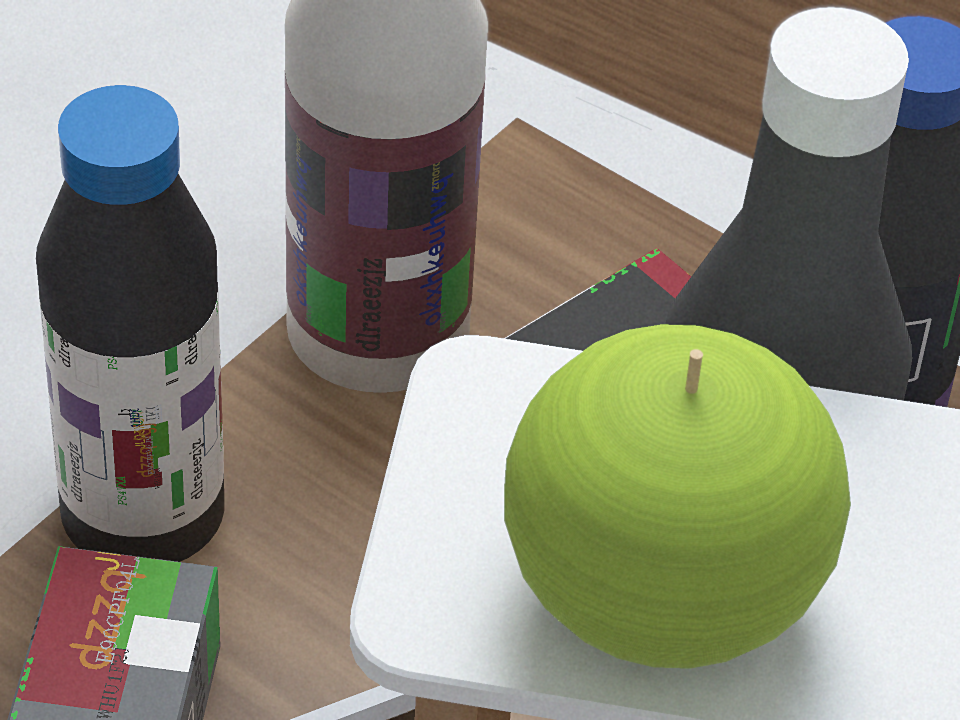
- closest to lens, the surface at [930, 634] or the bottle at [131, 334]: surface at [930, 634]
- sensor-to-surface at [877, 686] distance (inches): 24.1
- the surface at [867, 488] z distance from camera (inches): 25.6
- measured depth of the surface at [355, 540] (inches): 33.0
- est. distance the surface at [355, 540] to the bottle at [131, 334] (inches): 4.5
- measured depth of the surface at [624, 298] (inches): 33.1
